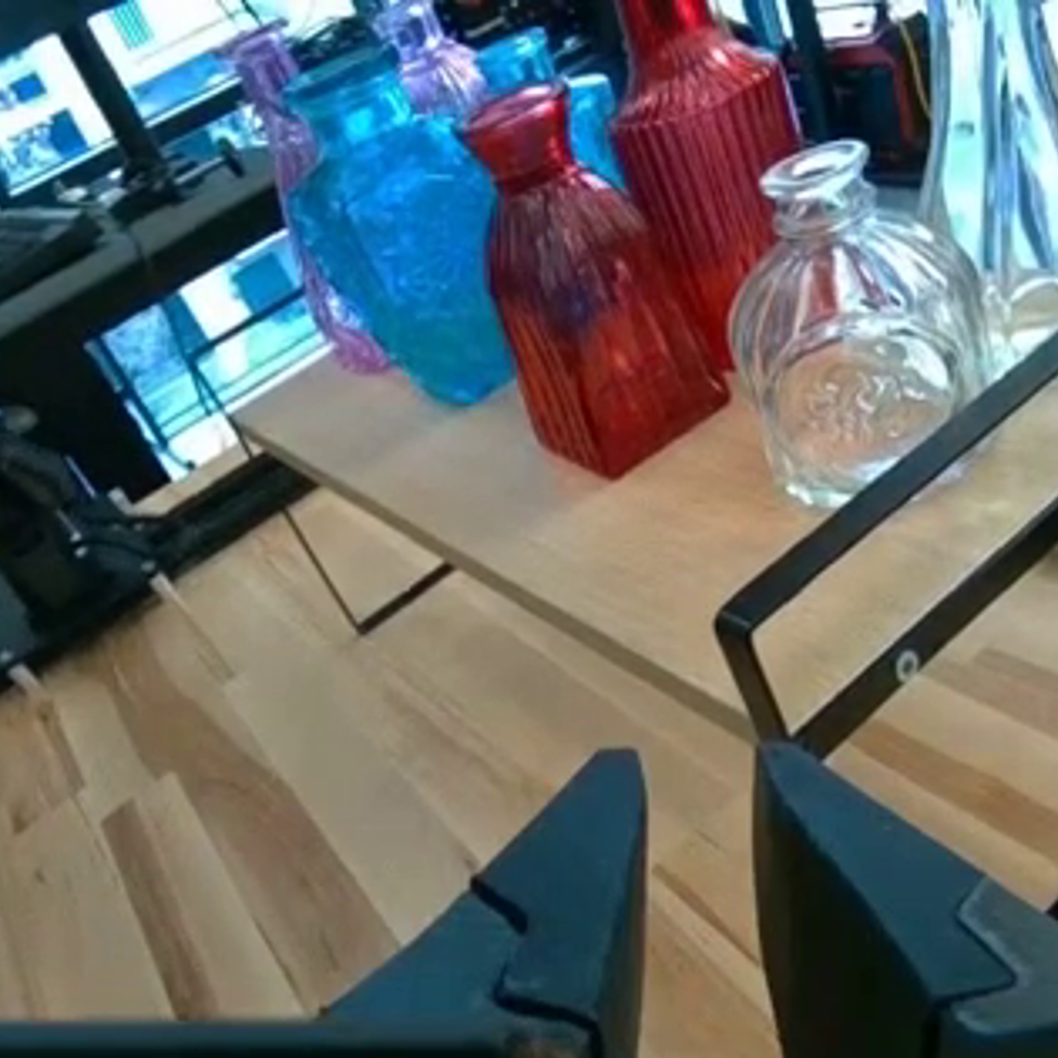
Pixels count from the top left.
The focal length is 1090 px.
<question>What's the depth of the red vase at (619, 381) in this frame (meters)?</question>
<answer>The camera is 0.339 meters from the red vase at (619, 381).</answer>
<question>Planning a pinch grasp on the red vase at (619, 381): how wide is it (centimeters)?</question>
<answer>Maybe 5.2 centimeters.</answer>
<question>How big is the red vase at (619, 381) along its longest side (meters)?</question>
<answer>Roughly 0.113 meters.</answer>
